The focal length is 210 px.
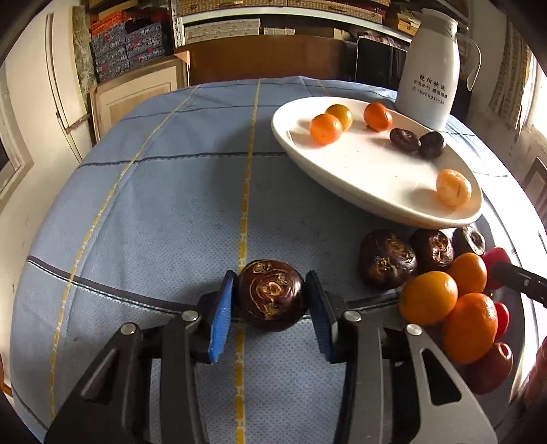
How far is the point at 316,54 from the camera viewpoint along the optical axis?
0.805 metres

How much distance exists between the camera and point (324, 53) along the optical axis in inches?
31.53

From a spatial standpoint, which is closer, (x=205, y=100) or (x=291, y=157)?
(x=291, y=157)

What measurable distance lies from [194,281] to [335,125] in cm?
19.5

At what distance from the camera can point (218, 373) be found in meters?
0.092

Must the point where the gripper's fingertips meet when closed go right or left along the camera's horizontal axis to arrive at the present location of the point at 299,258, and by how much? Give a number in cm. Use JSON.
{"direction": "right", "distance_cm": 2.0}

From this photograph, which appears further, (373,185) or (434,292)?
(373,185)

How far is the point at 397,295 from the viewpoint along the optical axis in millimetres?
119

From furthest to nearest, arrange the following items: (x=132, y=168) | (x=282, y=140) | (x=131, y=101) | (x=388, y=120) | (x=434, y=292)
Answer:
1. (x=131, y=101)
2. (x=388, y=120)
3. (x=132, y=168)
4. (x=282, y=140)
5. (x=434, y=292)

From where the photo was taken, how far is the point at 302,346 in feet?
0.337

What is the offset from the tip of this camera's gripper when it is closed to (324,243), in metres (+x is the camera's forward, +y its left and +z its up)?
(0.016, -0.039, 0.022)

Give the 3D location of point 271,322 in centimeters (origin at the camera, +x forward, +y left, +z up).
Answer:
(9.5, -0.1, -4.8)

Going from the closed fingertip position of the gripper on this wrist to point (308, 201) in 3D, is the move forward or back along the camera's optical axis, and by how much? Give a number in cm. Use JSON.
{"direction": "forward", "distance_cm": 4.2}

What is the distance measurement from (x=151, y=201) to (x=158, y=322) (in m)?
0.114

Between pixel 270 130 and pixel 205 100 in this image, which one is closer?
pixel 270 130

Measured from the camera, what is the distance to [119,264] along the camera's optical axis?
13.2 cm

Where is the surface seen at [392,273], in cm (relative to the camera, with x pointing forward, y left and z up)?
(10.8, -7.3, -2.9)

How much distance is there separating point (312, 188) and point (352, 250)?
6.8cm

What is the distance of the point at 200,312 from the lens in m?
0.080

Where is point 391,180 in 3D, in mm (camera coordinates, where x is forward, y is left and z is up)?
(179, -119, 43)

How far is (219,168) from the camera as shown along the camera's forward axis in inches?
7.96

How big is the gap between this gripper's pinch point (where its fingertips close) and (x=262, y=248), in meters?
0.024

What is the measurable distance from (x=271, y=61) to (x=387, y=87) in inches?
25.50

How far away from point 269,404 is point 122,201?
213mm

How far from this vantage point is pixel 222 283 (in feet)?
0.339

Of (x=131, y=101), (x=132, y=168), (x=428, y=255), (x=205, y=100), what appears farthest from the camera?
(x=131, y=101)

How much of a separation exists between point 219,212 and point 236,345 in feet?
0.333
